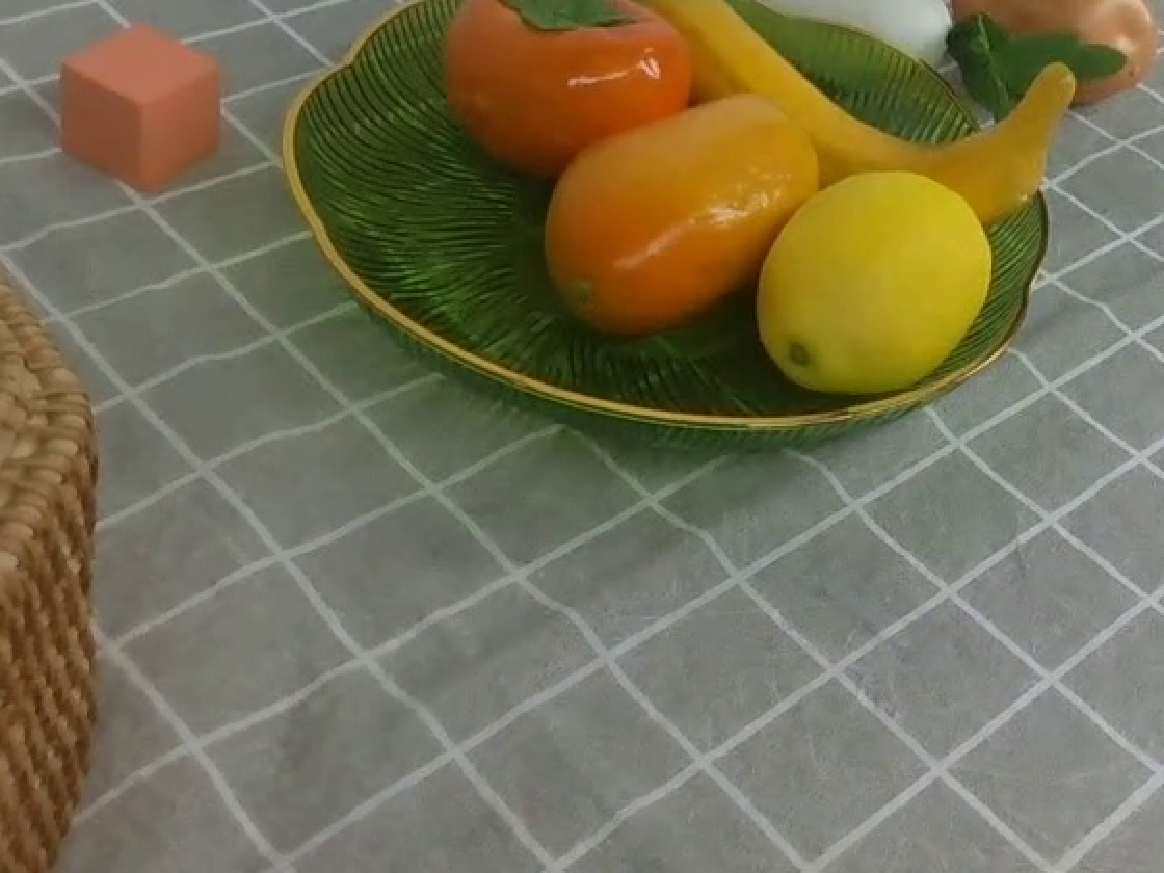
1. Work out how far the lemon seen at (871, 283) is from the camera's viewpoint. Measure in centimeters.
57.9 cm, roughly.
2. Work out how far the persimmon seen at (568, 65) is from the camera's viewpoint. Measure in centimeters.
64.6 cm, roughly.
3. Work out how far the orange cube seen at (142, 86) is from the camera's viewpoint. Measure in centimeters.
62.9 cm, roughly.
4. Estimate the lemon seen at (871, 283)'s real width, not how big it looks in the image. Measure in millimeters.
I'd put it at 81 mm.
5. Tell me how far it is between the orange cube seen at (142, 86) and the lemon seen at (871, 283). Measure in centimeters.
approx 25.6 cm
